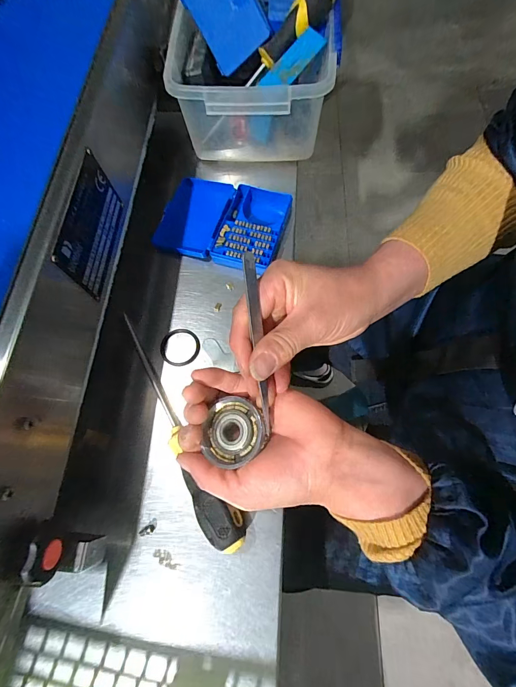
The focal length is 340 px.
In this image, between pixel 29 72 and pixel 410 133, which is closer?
pixel 29 72

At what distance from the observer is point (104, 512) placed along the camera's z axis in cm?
31.7

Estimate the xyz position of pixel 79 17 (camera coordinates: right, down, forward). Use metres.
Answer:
(-0.180, -0.330, 0.343)

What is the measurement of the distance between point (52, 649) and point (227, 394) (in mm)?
260

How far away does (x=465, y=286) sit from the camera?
0.347 metres

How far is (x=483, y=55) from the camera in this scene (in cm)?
137.5

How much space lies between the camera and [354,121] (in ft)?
4.218

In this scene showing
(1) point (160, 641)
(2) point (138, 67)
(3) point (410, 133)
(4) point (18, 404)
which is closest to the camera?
(1) point (160, 641)

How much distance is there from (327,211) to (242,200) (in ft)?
2.944

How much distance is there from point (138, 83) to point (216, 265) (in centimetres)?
23.1

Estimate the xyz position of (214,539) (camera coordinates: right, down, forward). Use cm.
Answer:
(-3.5, 15.9, 27.4)

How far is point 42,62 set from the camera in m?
0.353

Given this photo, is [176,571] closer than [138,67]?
Yes

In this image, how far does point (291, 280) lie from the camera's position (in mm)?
232

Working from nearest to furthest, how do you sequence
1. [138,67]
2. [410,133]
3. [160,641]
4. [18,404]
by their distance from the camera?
[160,641] → [18,404] → [138,67] → [410,133]

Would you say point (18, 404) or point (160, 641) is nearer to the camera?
point (160, 641)

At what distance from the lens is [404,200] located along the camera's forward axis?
1212 millimetres

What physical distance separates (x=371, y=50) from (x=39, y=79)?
59.48 inches

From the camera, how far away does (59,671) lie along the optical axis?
27.2cm

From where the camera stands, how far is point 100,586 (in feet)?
0.959

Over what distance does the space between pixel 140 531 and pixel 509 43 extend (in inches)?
81.46

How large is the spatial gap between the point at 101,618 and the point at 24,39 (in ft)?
1.807

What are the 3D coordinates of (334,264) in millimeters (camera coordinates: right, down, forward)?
(263, -273, 1166)
